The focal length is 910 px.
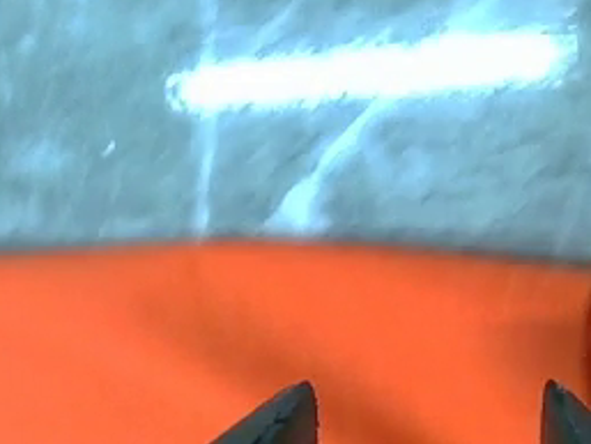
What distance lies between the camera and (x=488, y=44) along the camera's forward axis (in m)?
0.184

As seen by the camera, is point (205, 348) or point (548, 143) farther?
point (205, 348)

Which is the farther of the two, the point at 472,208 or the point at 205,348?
the point at 205,348

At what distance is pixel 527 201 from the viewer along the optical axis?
18.5 centimetres

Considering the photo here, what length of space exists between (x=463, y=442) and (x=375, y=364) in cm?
2.7

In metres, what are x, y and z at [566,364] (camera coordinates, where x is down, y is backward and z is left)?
(0.030, -0.183, -0.057)

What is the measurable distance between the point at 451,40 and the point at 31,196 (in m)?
0.127

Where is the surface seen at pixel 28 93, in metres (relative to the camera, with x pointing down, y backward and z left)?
(-0.032, -0.250, 0.067)

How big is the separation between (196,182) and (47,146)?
1.84 inches

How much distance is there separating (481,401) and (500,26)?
8.1cm

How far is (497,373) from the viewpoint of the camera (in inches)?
7.59

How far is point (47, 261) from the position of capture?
25.7 cm

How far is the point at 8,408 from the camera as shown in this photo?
0.275 meters

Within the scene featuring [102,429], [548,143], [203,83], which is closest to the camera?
[548,143]

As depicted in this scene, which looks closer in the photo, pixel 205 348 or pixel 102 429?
pixel 205 348

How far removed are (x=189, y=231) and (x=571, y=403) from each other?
0.415 ft

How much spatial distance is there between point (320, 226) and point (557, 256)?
0.056 meters

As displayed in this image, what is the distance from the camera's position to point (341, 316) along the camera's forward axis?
21.2 cm

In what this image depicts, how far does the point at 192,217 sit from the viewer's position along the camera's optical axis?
23.0cm

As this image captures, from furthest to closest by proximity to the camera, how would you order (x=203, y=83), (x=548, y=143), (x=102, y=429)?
(x=102, y=429)
(x=203, y=83)
(x=548, y=143)

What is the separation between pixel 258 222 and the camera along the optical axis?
0.220 meters

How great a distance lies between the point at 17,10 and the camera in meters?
0.247

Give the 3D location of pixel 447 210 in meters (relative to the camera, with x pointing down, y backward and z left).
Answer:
(-0.002, -0.195, -0.033)
